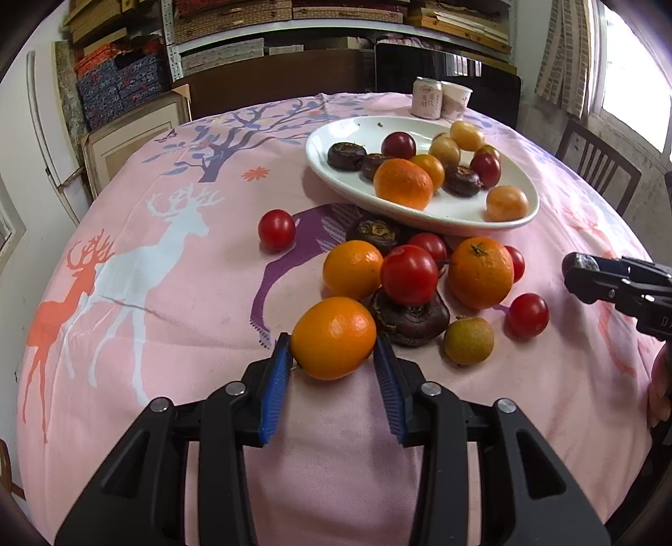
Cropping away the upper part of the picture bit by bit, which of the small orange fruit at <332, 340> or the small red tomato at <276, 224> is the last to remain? The small orange fruit.
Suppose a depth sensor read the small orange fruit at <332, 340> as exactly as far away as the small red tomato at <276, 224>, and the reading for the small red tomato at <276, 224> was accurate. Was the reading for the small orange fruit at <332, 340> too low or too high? Too high.
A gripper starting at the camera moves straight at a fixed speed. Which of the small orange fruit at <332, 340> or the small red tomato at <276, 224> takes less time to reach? The small orange fruit.
